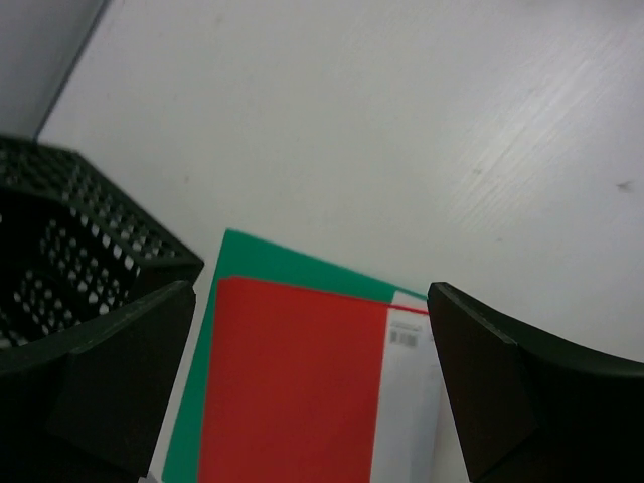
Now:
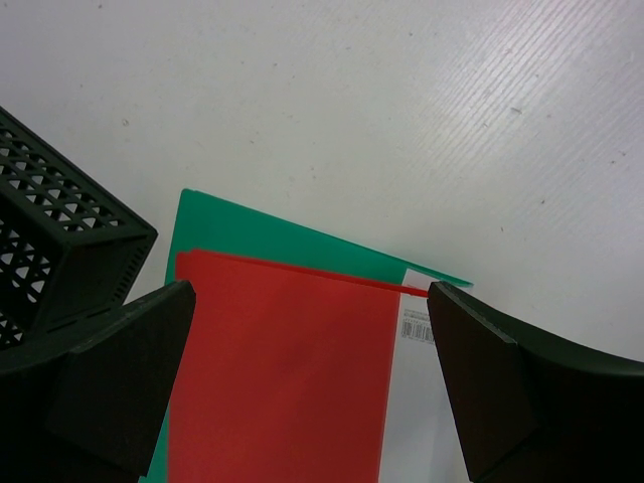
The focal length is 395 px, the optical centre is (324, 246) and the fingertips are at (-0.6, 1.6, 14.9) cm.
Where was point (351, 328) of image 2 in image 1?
[351, 338]
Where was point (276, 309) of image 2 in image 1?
[292, 323]
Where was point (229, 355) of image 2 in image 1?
[254, 363]
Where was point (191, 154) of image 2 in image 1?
[235, 203]
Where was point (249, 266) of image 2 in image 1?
[273, 288]
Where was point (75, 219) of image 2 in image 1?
[144, 249]
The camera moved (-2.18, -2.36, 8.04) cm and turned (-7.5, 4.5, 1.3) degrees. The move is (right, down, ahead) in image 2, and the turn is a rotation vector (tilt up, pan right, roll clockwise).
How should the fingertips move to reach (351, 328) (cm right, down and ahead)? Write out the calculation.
Match in image 1: (351, 338)
Lens distortion: small
With the camera's turn undone = (351, 338) rotated by (7.5, -4.5, -1.3) degrees = (321, 284)
Shift in y = 284 - 328 = -44 px
Pixels from centre = 284 - 246 = 38 px
Depth = (focal length · move down - pixels from centre · move ahead) / shift = (395 · (-2.36) - 38 · 8.04) / (-44) = (-932.2 - 305.52) / (-44) = -1237.72 / (-44) = 28.1 cm
Right of the camera = (x - centre x) · depth / focal length = (351 - 324) · 28.1 / 395 = 1.9 cm
Down from the camera = (y - centre y) · depth / focal length = (328 - 246) · 28.1 / 395 = 5.8 cm
From the fingertips = (right, down, depth) - fingertips = (1.9, 5.8, 28.1) - (-0.6, 1.6, 14.9) = (2.5, 4.2, 13.2) cm
Would closing now pinch that exact spot? no
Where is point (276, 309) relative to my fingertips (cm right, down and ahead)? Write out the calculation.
Match in image 1: (292, 323)
Lens distortion: small
With the camera's turn undone = (292, 323) rotated by (7.5, -4.5, -1.3) degrees = (262, 272)
Shift in y = 272 - 309 = -37 px
Pixels from centre = 272 - 246 = 26 px
Depth = (focal length · move down - pixels from centre · move ahead) / shift = (395 · (-2.36) - 26 · 8.04) / (-37) = (-932.2 - 209.04) / (-37) = -1141.24 / (-37) = 30.8 cm
Right of the camera = (x - centre x) · depth / focal length = (276 - 324) · 30.8 / 395 = -3.7 cm
Down from the camera = (y - centre y) · depth / focal length = (309 - 246) · 30.8 / 395 = 4.9 cm
From the fingertips = (right, down, depth) - fingertips = (-3.7, 4.9, 30.8) - (-0.6, 1.6, 14.9) = (-3.1, 3.3, 15.9) cm
Would closing now pinch that exact spot? no
